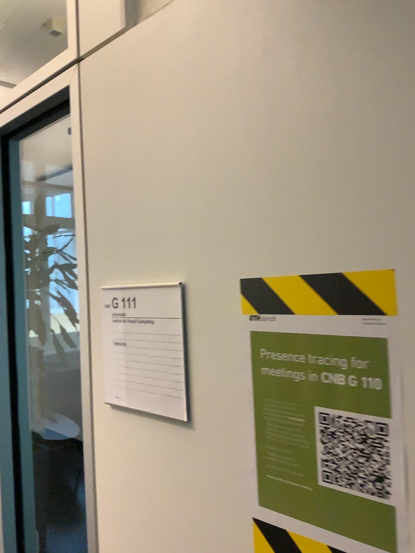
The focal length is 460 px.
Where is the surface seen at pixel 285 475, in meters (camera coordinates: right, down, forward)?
(0.10, 0.26, 0.59)

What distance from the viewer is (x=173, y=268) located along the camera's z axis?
28.5 inches

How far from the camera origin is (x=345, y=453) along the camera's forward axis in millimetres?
531

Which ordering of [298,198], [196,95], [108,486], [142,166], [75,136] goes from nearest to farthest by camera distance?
[298,198] < [196,95] < [142,166] < [108,486] < [75,136]

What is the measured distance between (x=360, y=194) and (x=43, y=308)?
8.68 ft

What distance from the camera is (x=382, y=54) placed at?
1.63ft

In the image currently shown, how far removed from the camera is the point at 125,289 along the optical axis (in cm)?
81

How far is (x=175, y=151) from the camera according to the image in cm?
72

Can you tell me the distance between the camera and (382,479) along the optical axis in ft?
1.65

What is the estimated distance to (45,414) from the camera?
275 cm

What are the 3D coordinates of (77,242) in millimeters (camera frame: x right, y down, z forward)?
(-258, -57, 926)

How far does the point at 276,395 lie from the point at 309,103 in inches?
14.4

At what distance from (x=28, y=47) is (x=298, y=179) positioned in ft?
8.03

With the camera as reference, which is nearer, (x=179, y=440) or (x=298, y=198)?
(x=298, y=198)

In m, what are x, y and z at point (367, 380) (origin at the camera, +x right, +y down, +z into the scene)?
(0.18, 0.12, 0.51)

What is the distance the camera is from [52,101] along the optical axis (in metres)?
1.03

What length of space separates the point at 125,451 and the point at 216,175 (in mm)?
508

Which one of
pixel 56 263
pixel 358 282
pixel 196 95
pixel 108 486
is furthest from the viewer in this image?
pixel 56 263

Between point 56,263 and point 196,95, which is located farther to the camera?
point 56,263

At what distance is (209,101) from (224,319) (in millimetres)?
314

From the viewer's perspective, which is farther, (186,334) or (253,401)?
(186,334)

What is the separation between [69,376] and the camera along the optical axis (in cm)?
279

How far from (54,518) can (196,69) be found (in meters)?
3.70
